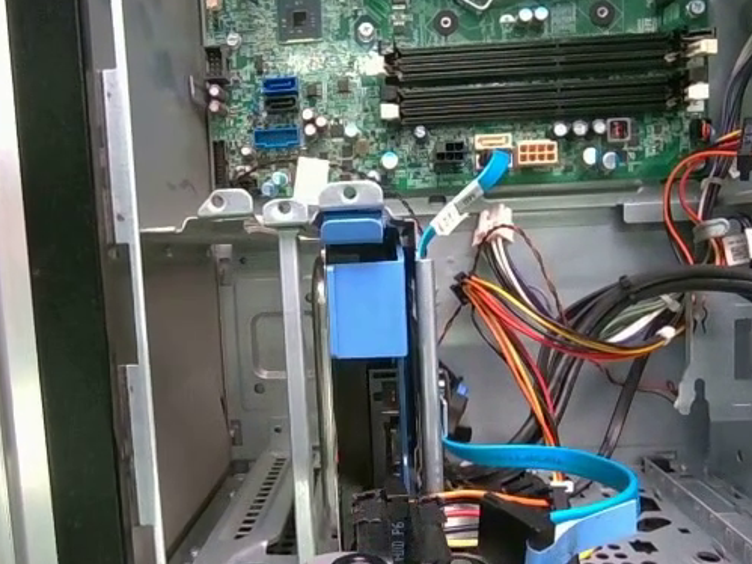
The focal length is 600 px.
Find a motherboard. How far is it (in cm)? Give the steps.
Location: (397, 58)
Endpoints: (207, 63), (706, 63)
Size in pixels = 706 − 207 = 499 px
True size ≈ 24.2 cm
Distance from the camera = focal length × true size ÷ size in pixels = 600 × 24.2 ÷ 499 = 29.1 cm
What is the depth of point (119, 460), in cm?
15.7
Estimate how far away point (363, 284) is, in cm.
16.5
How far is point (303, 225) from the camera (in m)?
0.167
